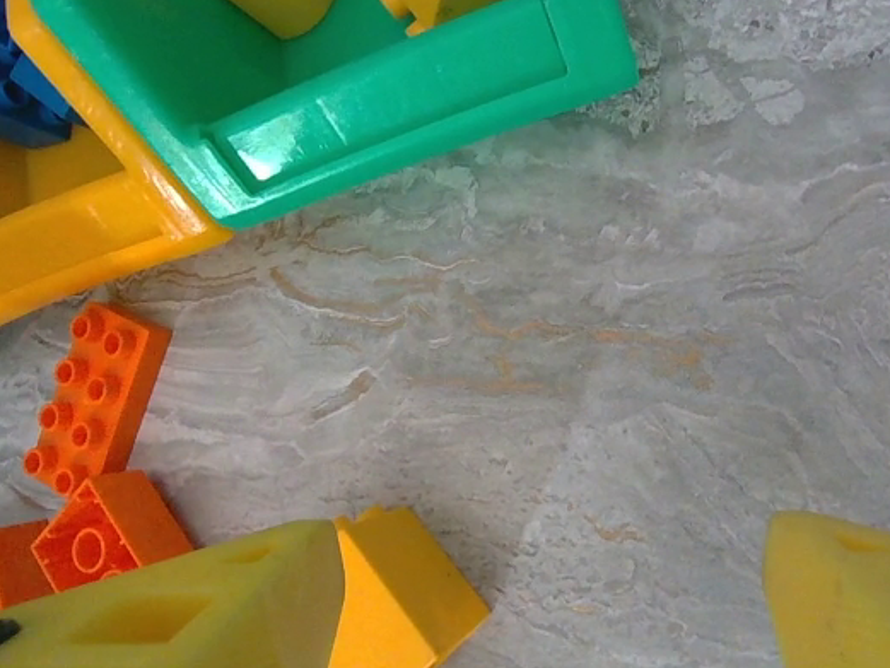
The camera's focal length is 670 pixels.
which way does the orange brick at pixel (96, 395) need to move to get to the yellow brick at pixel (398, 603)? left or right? right
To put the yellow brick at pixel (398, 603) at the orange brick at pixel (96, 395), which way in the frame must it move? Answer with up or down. up
